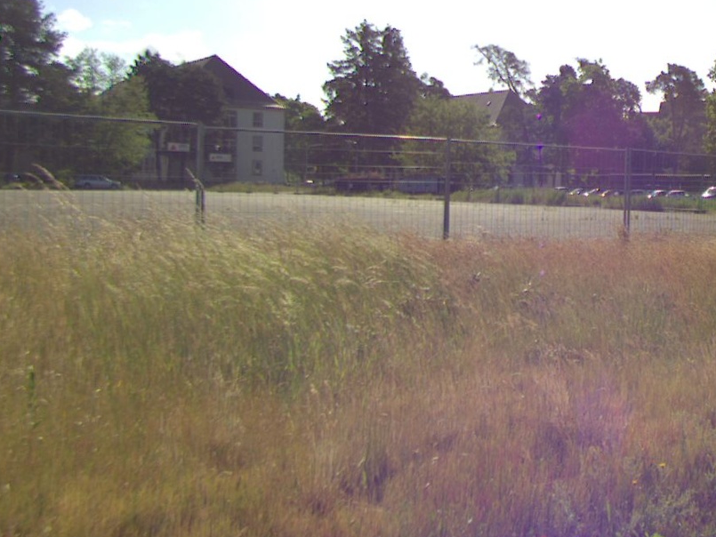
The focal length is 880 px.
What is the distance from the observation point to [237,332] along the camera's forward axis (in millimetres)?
5588

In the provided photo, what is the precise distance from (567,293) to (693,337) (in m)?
1.15

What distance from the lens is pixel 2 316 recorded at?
19.1ft

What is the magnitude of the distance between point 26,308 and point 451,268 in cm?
338

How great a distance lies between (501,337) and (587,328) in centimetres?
72

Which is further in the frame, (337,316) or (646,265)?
(646,265)

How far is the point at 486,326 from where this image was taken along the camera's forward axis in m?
6.78

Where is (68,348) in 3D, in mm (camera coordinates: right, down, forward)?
(-1536, 405, 5306)

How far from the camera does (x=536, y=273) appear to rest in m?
8.24

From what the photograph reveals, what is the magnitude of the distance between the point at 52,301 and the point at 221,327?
1.12m

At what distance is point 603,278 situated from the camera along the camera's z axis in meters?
8.08

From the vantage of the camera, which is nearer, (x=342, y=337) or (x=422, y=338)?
(x=342, y=337)

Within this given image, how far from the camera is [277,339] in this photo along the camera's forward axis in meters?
5.68

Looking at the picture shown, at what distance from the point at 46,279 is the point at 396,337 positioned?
2.23 m

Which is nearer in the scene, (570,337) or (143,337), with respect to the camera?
(143,337)

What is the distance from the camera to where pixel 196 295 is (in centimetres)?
573

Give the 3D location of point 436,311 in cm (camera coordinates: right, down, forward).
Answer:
(67, 35, 735)

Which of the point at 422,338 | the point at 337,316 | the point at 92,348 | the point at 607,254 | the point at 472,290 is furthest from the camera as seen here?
the point at 607,254

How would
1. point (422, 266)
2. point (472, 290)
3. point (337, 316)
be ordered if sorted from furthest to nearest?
point (422, 266)
point (472, 290)
point (337, 316)

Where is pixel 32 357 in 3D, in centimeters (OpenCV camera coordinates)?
(-171, 45, 528)

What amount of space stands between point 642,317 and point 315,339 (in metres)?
2.70

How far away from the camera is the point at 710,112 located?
1811 inches

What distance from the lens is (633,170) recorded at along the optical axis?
1416cm
